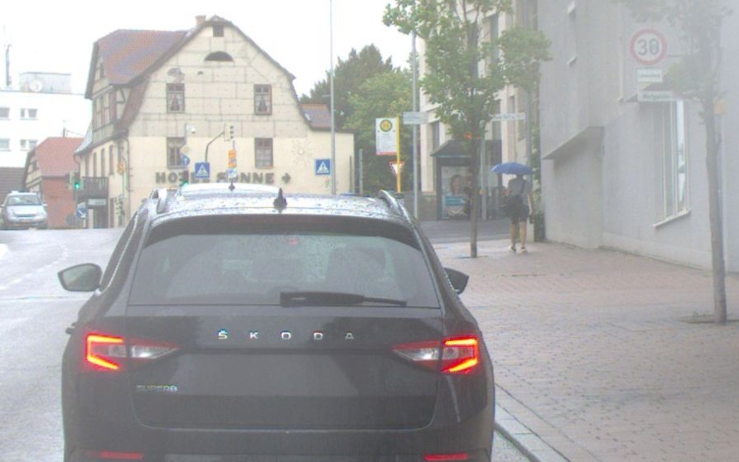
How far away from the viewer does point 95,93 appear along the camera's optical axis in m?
10.6

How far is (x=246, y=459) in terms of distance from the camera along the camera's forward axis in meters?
10.6

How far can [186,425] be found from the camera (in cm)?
1063

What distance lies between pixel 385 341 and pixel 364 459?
45 cm

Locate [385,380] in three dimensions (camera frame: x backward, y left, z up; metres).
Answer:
(-10.67, -0.06, -0.56)

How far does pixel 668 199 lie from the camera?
5133 centimetres

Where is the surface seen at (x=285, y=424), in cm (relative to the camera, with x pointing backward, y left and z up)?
(-1064, 32, -72)

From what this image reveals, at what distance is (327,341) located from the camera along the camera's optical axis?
10684 millimetres

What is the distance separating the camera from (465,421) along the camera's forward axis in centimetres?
1071

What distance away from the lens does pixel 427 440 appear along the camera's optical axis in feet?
35.1

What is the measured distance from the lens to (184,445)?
10688 millimetres

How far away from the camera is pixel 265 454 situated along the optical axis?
10572 millimetres

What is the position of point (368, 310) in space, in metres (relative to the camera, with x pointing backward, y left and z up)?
(-10.70, 0.00, -0.30)
